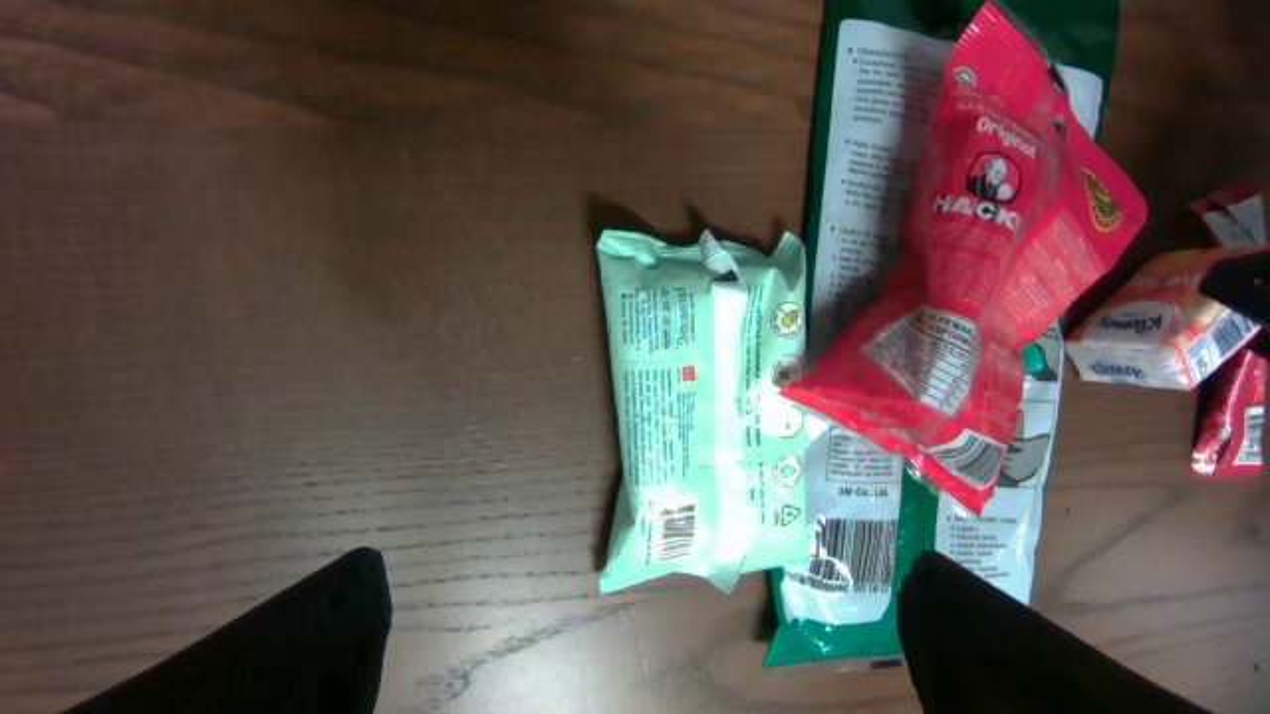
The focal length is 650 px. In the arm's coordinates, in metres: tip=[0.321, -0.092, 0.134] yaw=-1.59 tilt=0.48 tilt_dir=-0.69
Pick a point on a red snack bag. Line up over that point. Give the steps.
Red snack bag: pixel (1024, 219)
Going straight down, the gripper lands at: (512, 417)
Offset right in the image ≈ 0.161 m
Offset up in the image ≈ 0.070 m
Image right, in the arm's axes = (cos(yaw), sin(yaw)) = (cos(-1.59), sin(-1.59)) = (-0.019, -1.000)
Image up, in the arm's axes = (-sin(yaw), cos(yaw)) = (1.000, -0.019)
Move = offset right × image right + offset up × image up = 0.161 × (-0.019, -1.000) + 0.070 × (1.000, -0.019) = (0.067, -0.162) m
Goal = tip + move = (0.321, -0.092) + (0.067, -0.162) = (0.388, -0.254) m
Distance to move = √(0.067² + (-0.162)²) = 0.175 m
Lined up to begin with (within 0.02 m)? 0.175 ≥ 0.02, so no
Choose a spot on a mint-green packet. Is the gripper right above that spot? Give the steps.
Mint-green packet: pixel (703, 300)
Going straight down, the gripper lands at: (512, 417)
Offset right in the image ≈ 0.061 m
Offset up in the image ≈ 0.042 m
Image right, in the arm's axes = (cos(yaw), sin(yaw)) = (cos(-1.59), sin(-1.59)) = (-0.019, -1.000)
Image up, in the arm's axes = (-sin(yaw), cos(yaw)) = (1.000, -0.019)
Move = offset right × image right + offset up × image up = 0.061 × (-0.019, -1.000) + 0.042 × (1.000, -0.019) = (0.041, -0.062) m
Goal = tip + move = (0.321, -0.092) + (0.041, -0.062) = (0.362, -0.154) m
Distance to move = √(0.041² + (-0.062)²) = 0.074 m
Lined up (within 0.02 m)? 0.074 ≥ 0.02, so no
